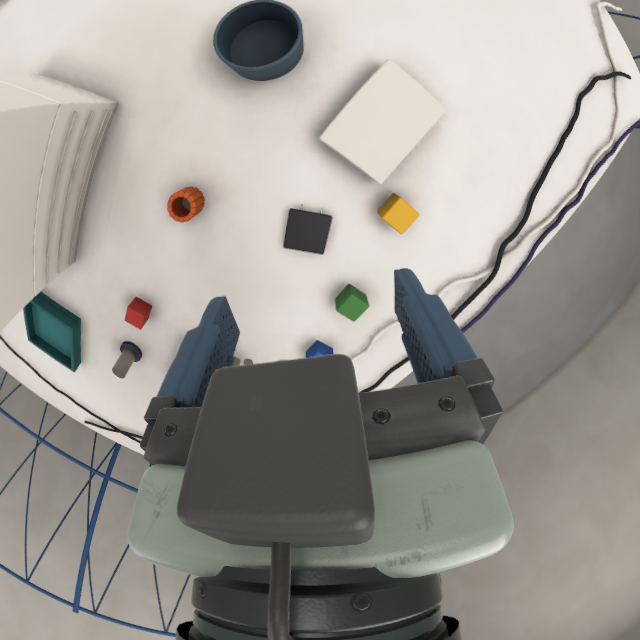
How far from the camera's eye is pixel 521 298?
4.021 ft

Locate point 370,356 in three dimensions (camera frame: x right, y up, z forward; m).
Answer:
(0.072, -0.052, 0.389)

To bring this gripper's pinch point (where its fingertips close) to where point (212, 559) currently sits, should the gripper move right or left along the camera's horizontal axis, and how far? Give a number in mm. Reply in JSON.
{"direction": "left", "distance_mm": 18}

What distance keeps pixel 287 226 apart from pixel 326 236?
41 mm

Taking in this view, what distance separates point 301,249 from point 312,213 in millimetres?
41

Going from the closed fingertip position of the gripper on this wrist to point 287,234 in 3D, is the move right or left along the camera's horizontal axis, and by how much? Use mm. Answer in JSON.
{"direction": "left", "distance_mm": 28}

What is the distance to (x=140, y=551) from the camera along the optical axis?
0.133 feet

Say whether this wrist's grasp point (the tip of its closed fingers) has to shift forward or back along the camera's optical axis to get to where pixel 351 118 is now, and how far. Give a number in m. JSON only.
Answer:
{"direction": "forward", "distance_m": 0.031}

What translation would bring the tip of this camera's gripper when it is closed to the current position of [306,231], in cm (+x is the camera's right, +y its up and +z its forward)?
(-0.9, 7.9, 11.3)

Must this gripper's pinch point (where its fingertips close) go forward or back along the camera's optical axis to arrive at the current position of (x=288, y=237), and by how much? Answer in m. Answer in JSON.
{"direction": "forward", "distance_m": 0.117}

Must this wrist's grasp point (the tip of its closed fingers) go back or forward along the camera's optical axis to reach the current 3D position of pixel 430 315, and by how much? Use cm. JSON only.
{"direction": "back", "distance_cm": 4.9}

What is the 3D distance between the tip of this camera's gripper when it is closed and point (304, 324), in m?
0.19

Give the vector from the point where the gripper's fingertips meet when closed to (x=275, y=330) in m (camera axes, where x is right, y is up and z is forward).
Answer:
(-0.053, -0.024, 0.197)

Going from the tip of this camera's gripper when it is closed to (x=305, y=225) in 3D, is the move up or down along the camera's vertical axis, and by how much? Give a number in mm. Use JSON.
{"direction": "up", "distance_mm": 85}

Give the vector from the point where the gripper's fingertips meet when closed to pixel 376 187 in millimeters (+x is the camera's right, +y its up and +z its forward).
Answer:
(61, 121, 93)

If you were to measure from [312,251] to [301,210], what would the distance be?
0.05 meters

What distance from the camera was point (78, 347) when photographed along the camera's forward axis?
1.169ft

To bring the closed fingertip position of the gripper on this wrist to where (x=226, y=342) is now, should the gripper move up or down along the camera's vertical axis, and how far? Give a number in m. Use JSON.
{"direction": "down", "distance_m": 0.022}

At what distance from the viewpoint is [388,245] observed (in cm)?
28.9

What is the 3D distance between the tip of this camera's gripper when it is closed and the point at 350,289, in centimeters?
15.3
